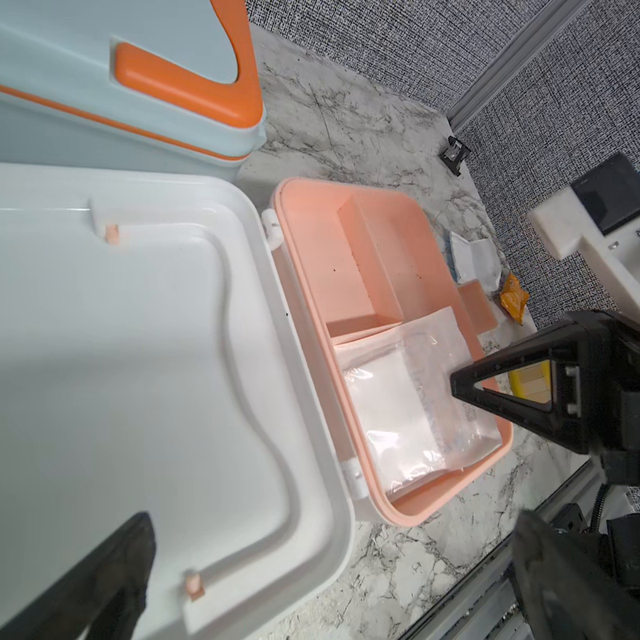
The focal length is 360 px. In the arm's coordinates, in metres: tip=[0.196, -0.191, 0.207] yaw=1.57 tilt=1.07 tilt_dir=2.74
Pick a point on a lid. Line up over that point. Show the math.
Lid: at (149, 65)
Where the gripper would land: (211, 525)
Offset right in the picture ≈ -0.073 m
Offset up in the picture ≈ 0.187 m
Picture right, in the arm's axes = (cos(yaw), sin(yaw)) = (cos(1.57), sin(1.57)) = (0.001, 1.000)
Picture up, in the arm's axes = (-sin(yaw), cos(yaw)) = (-1.000, 0.001)
Move = offset right · picture right + offset up · picture up = -0.073 · (0.001, 1.000) + 0.187 · (-1.000, 0.001) = (-0.187, -0.073) m
Target = tip + move = (0.196, -0.191) + (-0.187, -0.073) = (0.009, -0.264) m
Length of the move = √((-0.187)² + (-0.073)²) = 0.201 m
Lined up already (within 0.02 m)? 0.201 ≥ 0.02, so no
